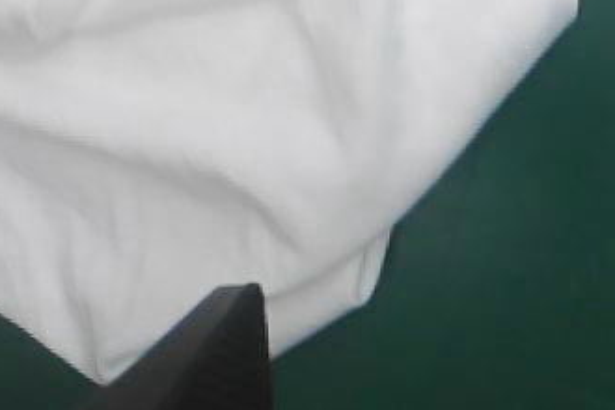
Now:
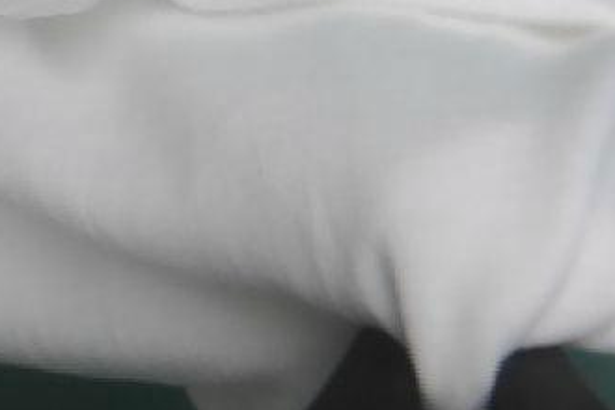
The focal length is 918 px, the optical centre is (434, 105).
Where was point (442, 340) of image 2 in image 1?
moved
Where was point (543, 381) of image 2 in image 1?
on the gripper
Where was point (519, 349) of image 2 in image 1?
on the gripper
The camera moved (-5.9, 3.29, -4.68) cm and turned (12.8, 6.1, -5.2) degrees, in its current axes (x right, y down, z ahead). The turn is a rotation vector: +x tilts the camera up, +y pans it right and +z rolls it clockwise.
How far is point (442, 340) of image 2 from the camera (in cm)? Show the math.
In image 1: it moved, so can't triangulate
Estimated depth ≈ 9.9 cm
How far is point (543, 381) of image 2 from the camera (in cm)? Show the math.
In image 1: it moves with the camera, so can't triangulate
Estimated depth ≈ 9.1 cm
